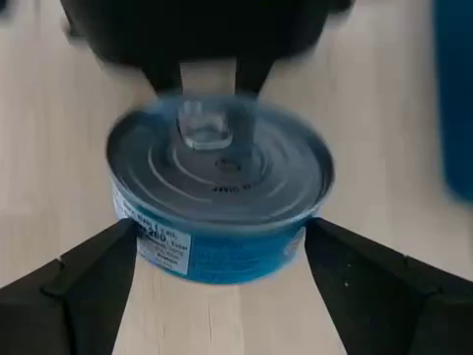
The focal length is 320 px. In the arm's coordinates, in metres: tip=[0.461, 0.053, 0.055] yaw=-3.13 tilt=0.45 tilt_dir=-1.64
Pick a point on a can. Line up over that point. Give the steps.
Can: pixel (221, 164)
Where the gripper would land: (225, 231)
Offset right in the picture ≈ -0.002 m
Offset up in the picture ≈ 0.023 m
Picture right, in the arm's axes = (cos(yaw), sin(yaw)) = (cos(-3.13), sin(-3.13)) = (-1.000, -0.012)
Picture up, in the arm's axes = (-sin(yaw), cos(yaw)) = (0.012, -1.000)
Move = offset right × picture right + offset up × picture up = -0.002 × (-1.000, -0.012) + 0.023 × (0.012, -1.000) = (0.002, -0.023) m
Goal = tip + move = (0.461, 0.053) + (0.002, -0.023) = (0.463, 0.030) m
Distance to move = √(0.002² + (-0.023)²) = 0.023 m
Lined up to begin with (within 0.02 m)? 0.023 ≥ 0.02, so no
